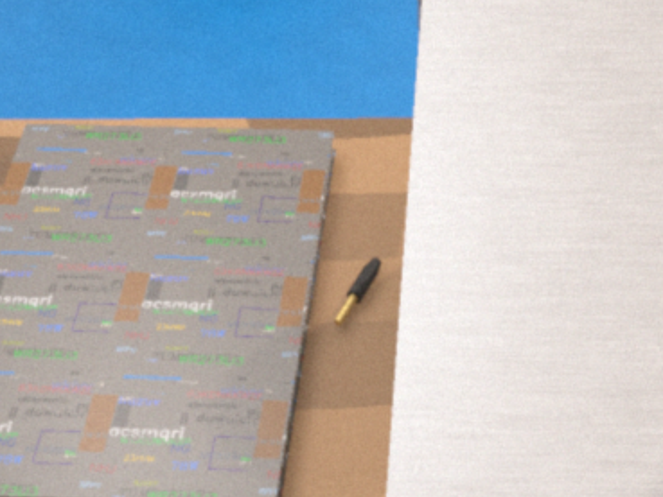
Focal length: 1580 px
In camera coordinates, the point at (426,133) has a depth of 394 mm.
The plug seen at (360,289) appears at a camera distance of 739 mm.
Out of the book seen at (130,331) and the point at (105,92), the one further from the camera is the point at (105,92).
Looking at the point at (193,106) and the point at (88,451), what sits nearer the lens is the point at (88,451).
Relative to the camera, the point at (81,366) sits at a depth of 708 mm.
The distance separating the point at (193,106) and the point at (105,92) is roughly 124 mm.
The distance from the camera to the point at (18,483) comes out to 664 mm.
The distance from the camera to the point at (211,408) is 686 mm.
